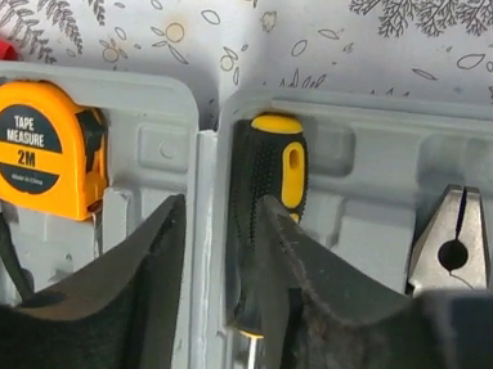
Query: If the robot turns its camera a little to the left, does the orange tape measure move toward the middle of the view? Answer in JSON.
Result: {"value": "yes"}
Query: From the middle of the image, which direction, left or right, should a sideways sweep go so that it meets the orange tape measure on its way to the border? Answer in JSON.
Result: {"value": "left"}
